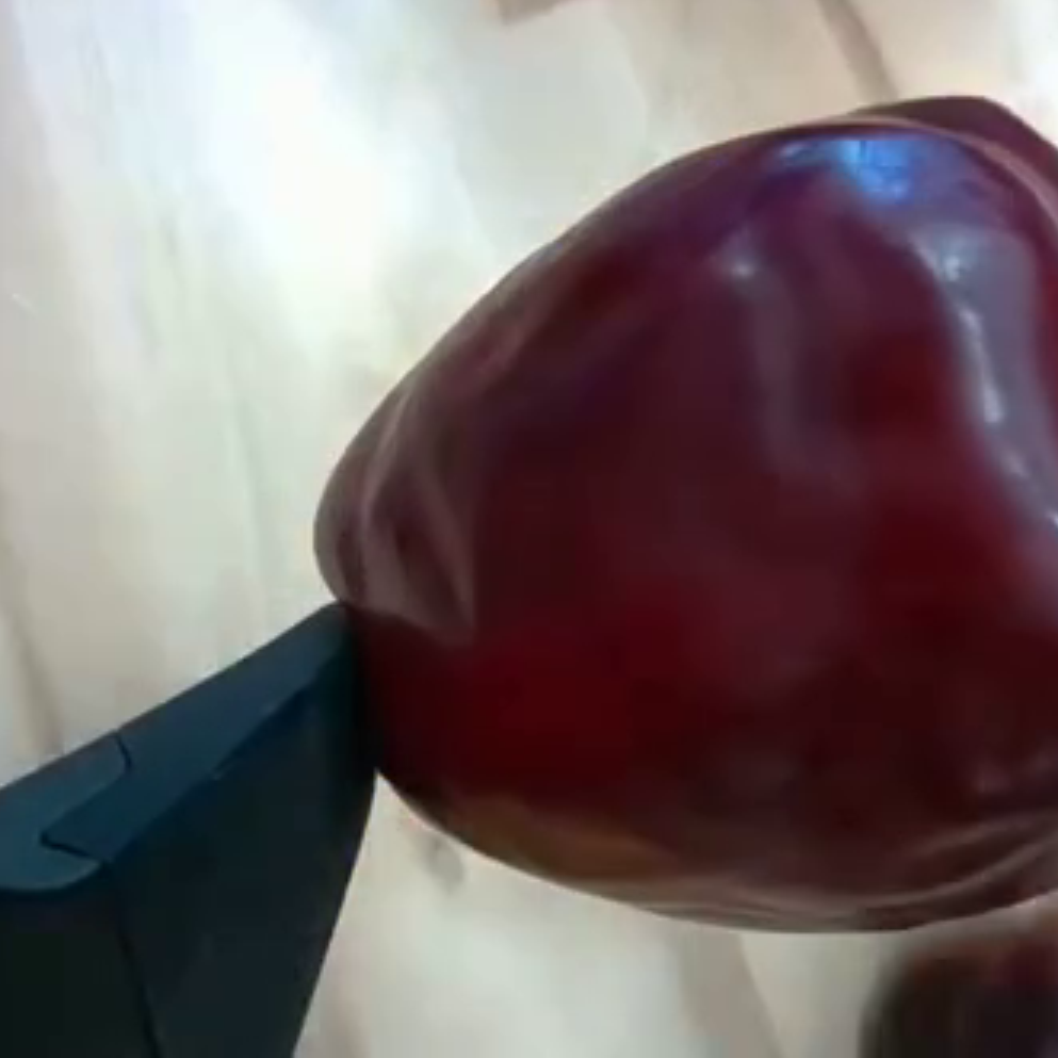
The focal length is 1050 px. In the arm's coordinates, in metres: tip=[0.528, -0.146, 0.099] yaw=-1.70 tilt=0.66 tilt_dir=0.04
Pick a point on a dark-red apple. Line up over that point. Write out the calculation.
Dark-red apple: at (771, 519)
Spot straight below the gripper: (775, 661)
Error right in the picture ≈ 0.001 m
Error up in the picture ≈ 0.004 m
Picture right, in the arm's axes = (cos(yaw), sin(yaw)) = (cos(-1.70), sin(-1.70)) = (-0.129, -0.992)
Picture up, in the arm's axes = (-sin(yaw), cos(yaw)) = (0.992, -0.129)
Move = error right × picture right + error up × picture up = 0.001 × (-0.129, -0.992) + 0.004 × (0.992, -0.129) = (0.004, -0.002) m
Goal = tip + move = (0.528, -0.146) + (0.004, -0.002) = (0.532, -0.148) m
Length of the move = √(0.004² + (-0.002)²) = 0.004 m
Already lined up (within 0.02 m)? 0.004 < 0.02, so yes
